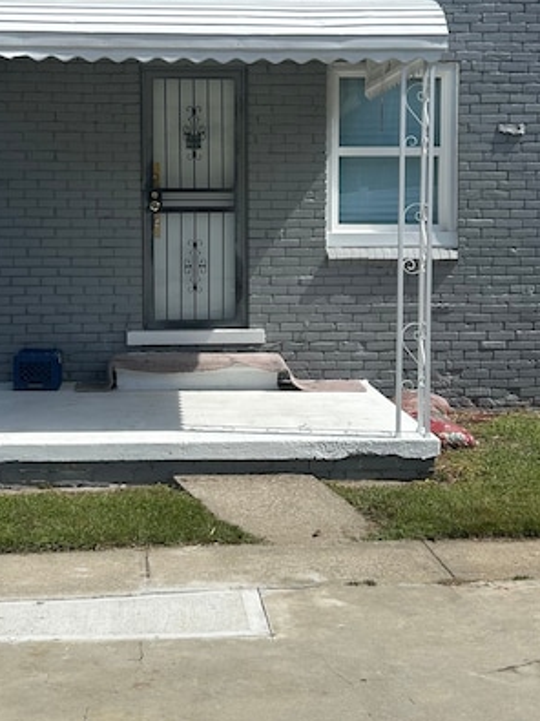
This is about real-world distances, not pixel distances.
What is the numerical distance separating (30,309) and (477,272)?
143 inches

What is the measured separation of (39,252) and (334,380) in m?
2.59

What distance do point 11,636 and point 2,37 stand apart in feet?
12.4

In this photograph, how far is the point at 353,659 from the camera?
505 centimetres

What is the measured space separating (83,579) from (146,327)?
3850 mm

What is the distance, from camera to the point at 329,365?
986cm

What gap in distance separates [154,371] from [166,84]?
2.32 m

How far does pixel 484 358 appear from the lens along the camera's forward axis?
32.8 ft

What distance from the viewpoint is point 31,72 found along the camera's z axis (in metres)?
9.23

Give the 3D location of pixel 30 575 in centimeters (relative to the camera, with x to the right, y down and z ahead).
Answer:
(-121, 108, 613)

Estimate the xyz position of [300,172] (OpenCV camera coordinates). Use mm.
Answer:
(242, -1516, 9625)

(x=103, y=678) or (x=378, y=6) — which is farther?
(x=378, y=6)

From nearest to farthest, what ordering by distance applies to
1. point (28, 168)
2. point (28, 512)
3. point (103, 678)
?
1. point (103, 678)
2. point (28, 512)
3. point (28, 168)

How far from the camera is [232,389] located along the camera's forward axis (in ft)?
31.1

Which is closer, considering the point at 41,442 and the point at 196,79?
the point at 41,442

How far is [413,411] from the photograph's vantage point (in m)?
9.14

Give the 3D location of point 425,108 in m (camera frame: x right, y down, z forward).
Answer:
(1.01, -1.63, 7.73)

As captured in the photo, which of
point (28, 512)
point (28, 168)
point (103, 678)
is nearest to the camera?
point (103, 678)

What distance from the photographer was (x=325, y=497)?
291 inches

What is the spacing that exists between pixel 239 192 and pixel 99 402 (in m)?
2.13

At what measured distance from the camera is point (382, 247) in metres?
9.81

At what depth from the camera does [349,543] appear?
22.0ft

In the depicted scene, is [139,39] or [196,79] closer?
[139,39]
